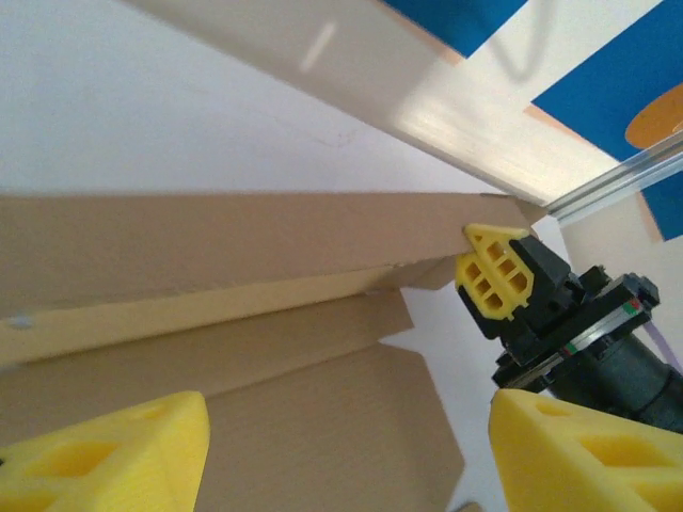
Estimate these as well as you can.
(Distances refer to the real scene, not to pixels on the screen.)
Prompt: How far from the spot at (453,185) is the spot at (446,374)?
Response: I get 28.6 cm.

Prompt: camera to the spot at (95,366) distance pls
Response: Maybe 26.2 cm.

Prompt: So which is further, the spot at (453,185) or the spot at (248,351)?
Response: The spot at (453,185) sits farther back.

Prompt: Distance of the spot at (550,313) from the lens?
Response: Close to 22.5 cm.

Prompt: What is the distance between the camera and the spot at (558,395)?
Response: That's 23.5 cm.

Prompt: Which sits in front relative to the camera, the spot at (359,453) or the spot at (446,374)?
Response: Closer: the spot at (359,453)

